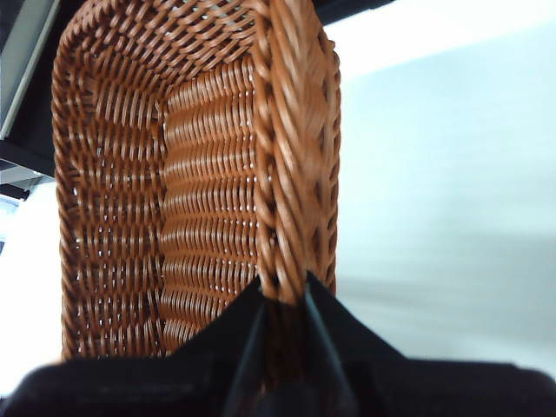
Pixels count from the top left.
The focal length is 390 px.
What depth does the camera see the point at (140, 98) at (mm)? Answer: Depth: 254mm.
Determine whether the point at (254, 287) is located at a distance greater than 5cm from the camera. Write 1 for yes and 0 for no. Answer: 1
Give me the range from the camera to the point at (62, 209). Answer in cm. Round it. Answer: Looks like 23cm.
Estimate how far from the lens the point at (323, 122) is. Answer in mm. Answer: Roughly 138mm.
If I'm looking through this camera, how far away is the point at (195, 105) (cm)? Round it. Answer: 24cm or so.
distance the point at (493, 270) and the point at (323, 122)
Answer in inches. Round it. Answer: About 8in, straight-line.
